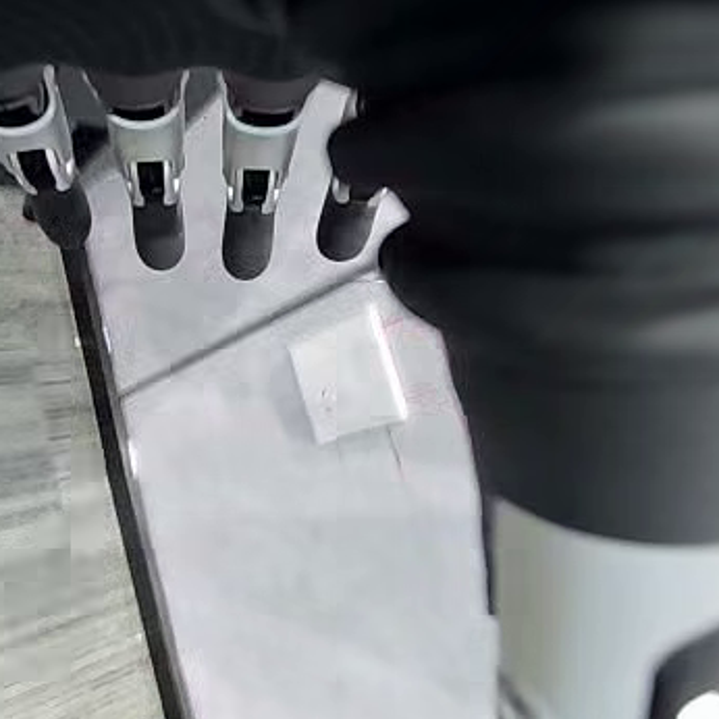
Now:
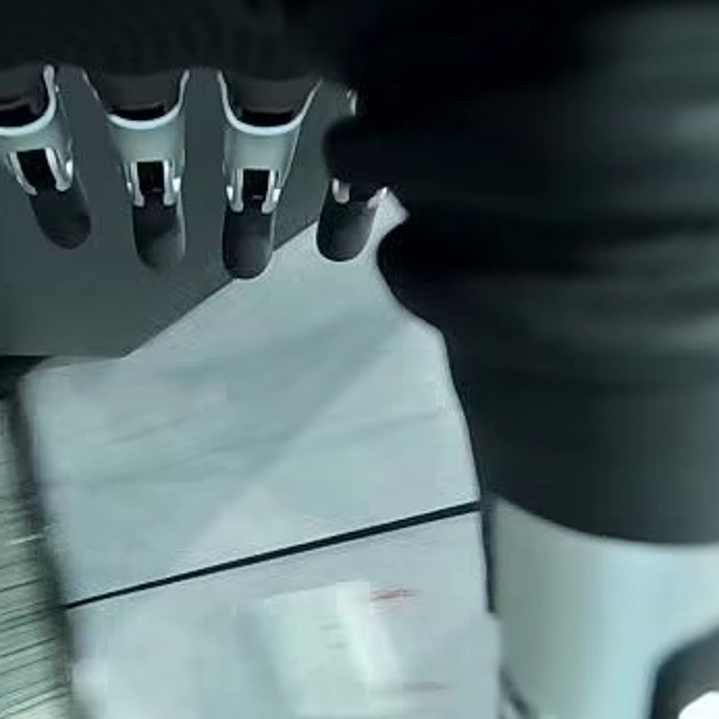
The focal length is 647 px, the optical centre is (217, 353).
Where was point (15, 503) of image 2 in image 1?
[69, 308]
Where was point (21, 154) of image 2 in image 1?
on the gripper
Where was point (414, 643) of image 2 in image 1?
[429, 355]
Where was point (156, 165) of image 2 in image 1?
on the gripper
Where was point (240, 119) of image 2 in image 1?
on the gripper
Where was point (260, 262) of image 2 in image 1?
on the gripper
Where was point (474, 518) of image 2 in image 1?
hidden
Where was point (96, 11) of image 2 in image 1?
on the gripper
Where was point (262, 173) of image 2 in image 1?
on the gripper
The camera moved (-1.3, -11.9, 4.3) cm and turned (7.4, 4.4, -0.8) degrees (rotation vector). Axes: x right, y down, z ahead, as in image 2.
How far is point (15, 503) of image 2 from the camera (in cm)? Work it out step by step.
Same point in image 1: (69, 308)
Lens distortion: small
Without the rotation = (69, 308) rotated by (-7.4, -4.4, 0.8) degrees = (16, 389)
Shift in y = 389 − 503 = -114 px
Pixels from centre = 389 − 353 = 36 px
Depth = (focal length × move down − pixels from centre × move ahead) ÷ shift = (647 × (-11.9) − 36 × 4.3) ÷ (-114) = (-7699.3 − 154.8) ÷ (-114) = -7854.1 ÷ (-114) = 68.9 cm
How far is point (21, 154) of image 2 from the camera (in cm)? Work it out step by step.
Same point in image 1: it moves with the camera, so can't triangulate
Depth by eye ≈ 13.9 cm
